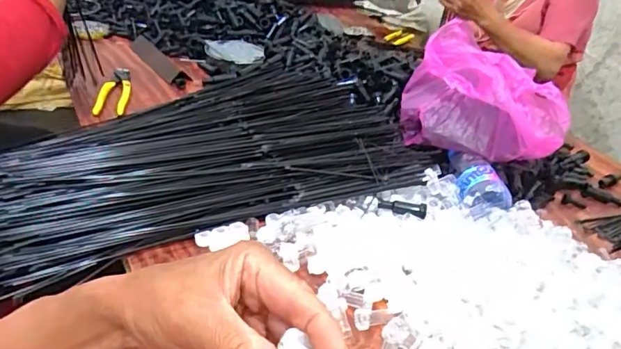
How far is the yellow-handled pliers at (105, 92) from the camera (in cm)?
88.2
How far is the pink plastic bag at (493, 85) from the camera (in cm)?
82.7
